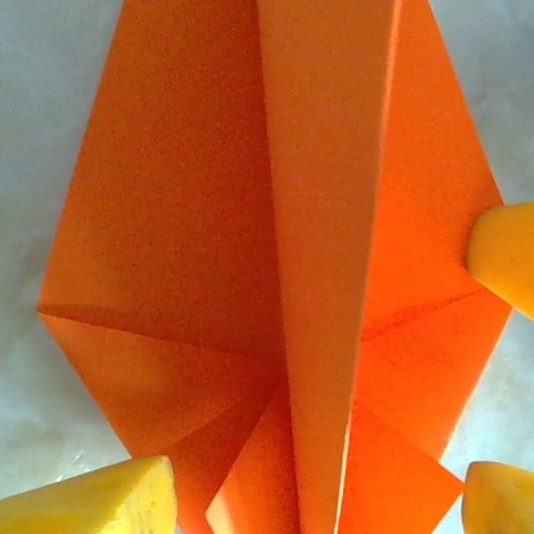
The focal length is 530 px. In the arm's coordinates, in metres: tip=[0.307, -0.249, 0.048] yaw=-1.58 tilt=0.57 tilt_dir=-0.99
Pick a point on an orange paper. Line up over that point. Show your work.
Orange paper: pixel (260, 299)
Where the gripper would land: (290, 457)
Error right in the picture ≈ 0.000 m
Error up in the picture ≈ 0.030 m
Picture right, in the arm's axes = (cos(yaw), sin(yaw)) = (cos(-1.58), sin(-1.58)) = (-0.009, -1.000)
Picture up, in the arm's axes = (-sin(yaw), cos(yaw)) = (1.000, -0.009)
Move = error right × picture right + error up × picture up = 0.000 × (-0.009, -1.000) + 0.030 × (1.000, -0.009) = (0.030, 0.000) m
New position = tip + move = (0.307, -0.249) + (0.030, 0.000) = (0.337, -0.249) m
Length of the move = √(0.030² + 0.000²) = 0.030 m
Lined up already (within 0.02 m)? 0.030 ≥ 0.02, so no
